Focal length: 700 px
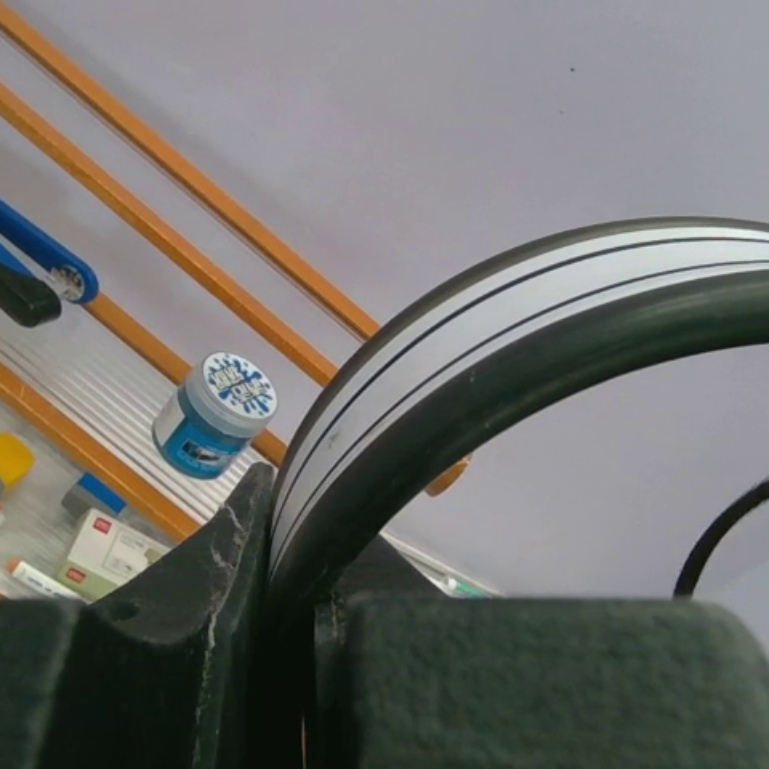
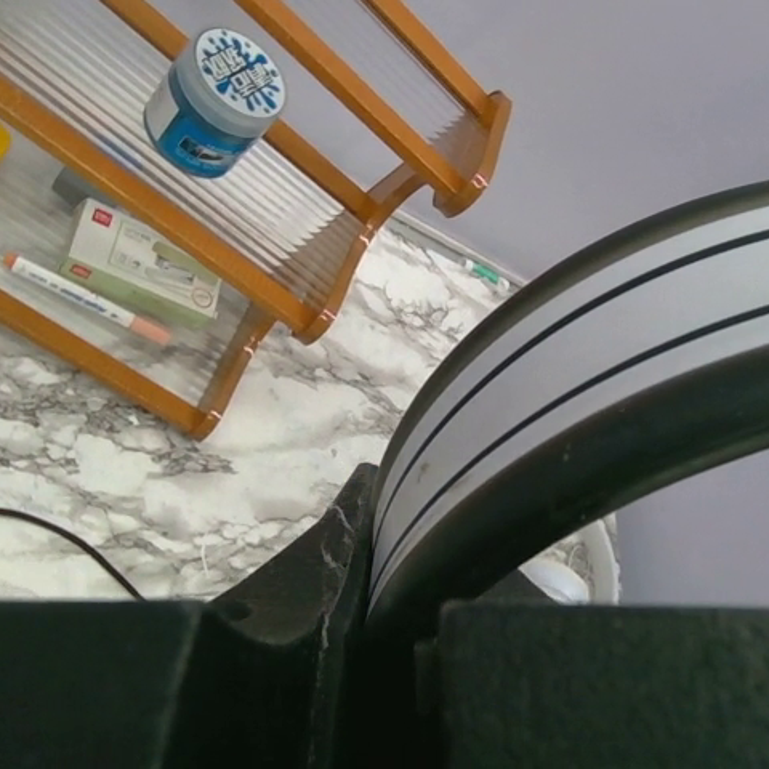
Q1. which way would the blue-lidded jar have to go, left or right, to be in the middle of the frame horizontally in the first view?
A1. right

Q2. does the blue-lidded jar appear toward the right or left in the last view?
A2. left

